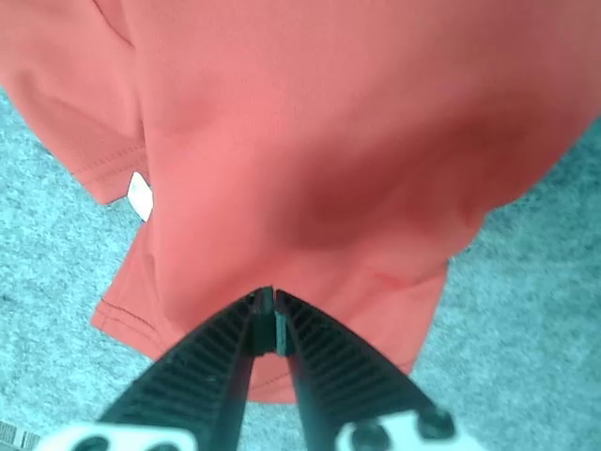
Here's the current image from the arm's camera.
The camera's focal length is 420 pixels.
camera range to point <531, 435> (centimeters) = 21.4
more remote of the red shirt at <329, 141> and point <113, 217> = point <113, 217>
point <200, 359> depth estimate (centimeters) = 9.7
closer to camera (point <1, 83> vs point <190, 91>) = point <190, 91>
point <453, 251> camera depth (centimeters) = 16.9
camera depth of point <68, 53> (centimeters) = 15.7
